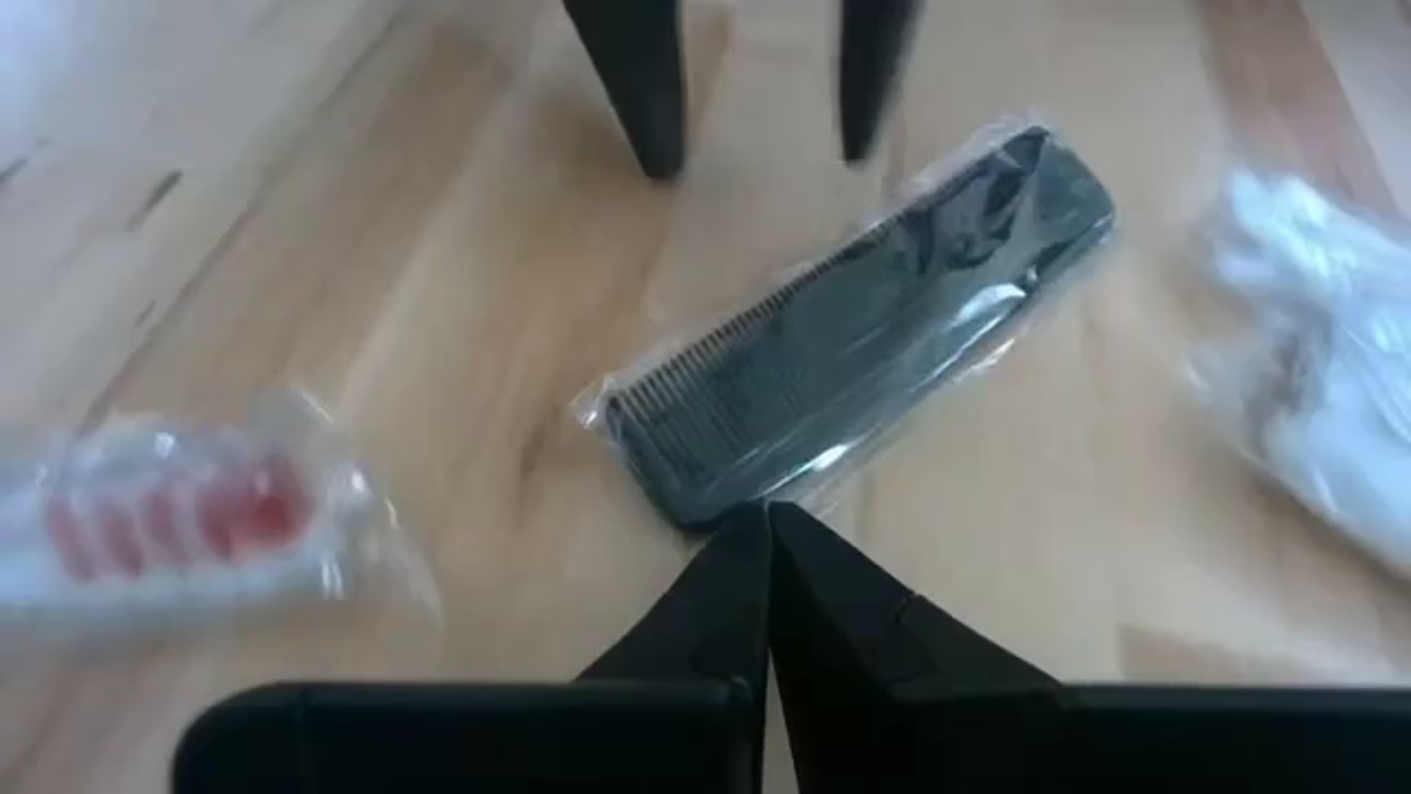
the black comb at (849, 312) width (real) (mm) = 30
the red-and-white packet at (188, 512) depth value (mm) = 99
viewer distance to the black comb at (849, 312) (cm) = 12.6
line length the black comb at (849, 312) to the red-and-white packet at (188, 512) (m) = 0.106
